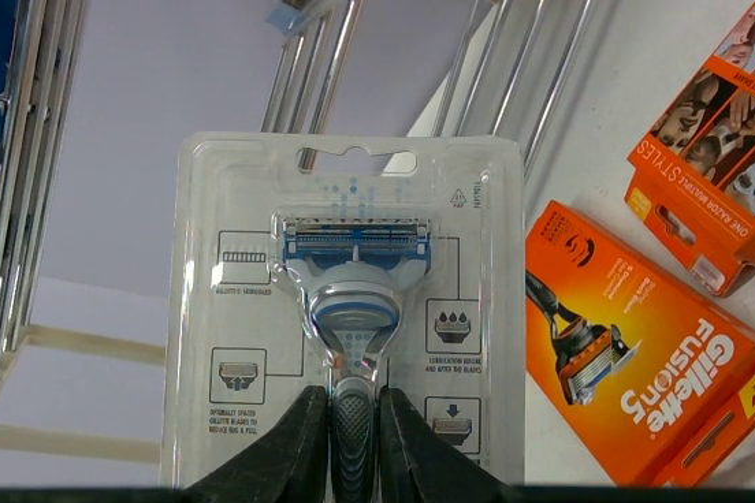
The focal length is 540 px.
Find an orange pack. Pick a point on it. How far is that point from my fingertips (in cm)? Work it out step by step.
Where the fingertips would meet: at (345, 394), depth ≈ 14.9 cm
Orange pack: at (657, 376), depth ≈ 27.7 cm
Forward = object depth − fingertip depth = 27.7 − 14.9 = 12.8 cm
Right of the fingertips ≈ 15.9 cm
Down from the fingertips ≈ 0.7 cm
Distance = √(forward² + right² + down²) = √(12.8² + 15.9² + 0.7²) = 20.4 cm
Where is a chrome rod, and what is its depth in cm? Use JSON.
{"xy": [581, 23], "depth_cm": 41.2}
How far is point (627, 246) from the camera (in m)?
0.320
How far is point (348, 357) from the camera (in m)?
0.139
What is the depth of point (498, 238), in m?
0.156
